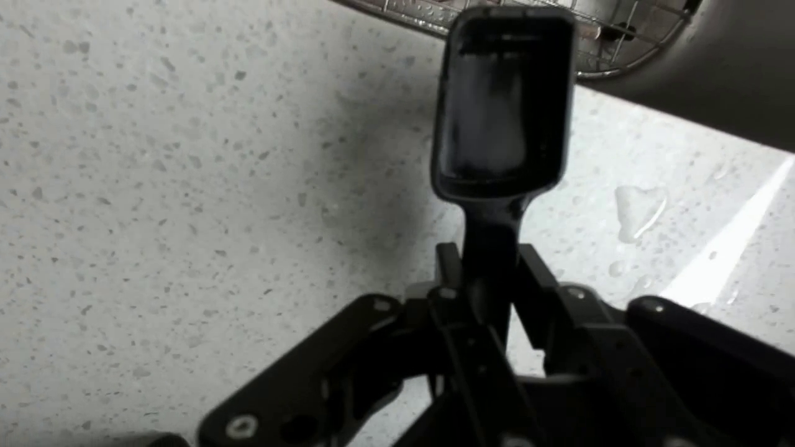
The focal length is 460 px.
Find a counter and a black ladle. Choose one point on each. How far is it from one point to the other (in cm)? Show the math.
Counter: pixel (186, 186), depth ≈ 16.0 cm
Black ladle: pixel (506, 117), depth ≈ 13.2 cm
Gap in the image plane ≈ 10.7 cm
Depth gap = 16.0 − 13.2 = 2.8 cm
Distance = √(gap in the image plane² + depth gap²) = √(10.7² + 2.8²) = 11.1 cm
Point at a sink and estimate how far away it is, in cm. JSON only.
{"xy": [733, 81], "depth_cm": 33.6}
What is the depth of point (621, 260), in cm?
20.2
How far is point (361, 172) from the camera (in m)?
0.168
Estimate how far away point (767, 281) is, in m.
0.221
